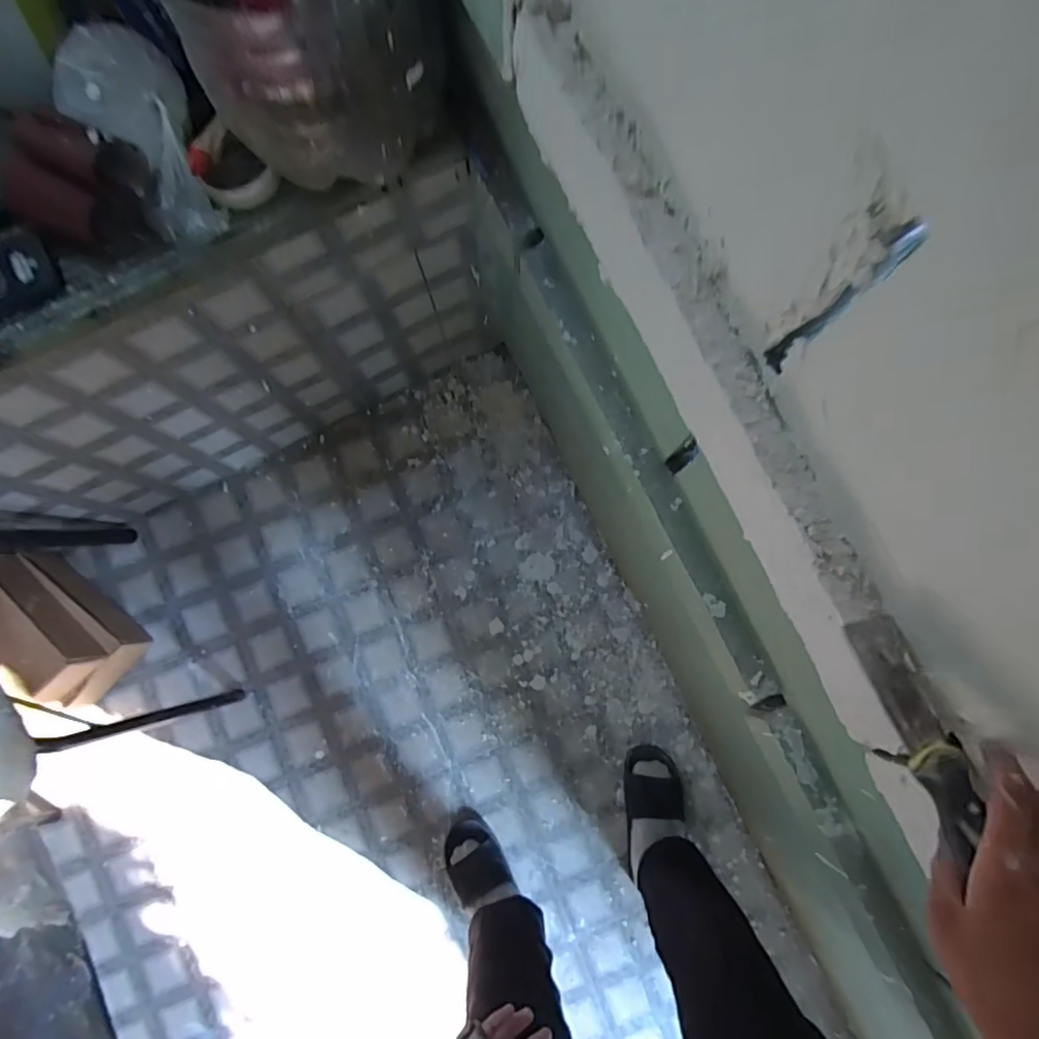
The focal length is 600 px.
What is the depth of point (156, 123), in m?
0.597
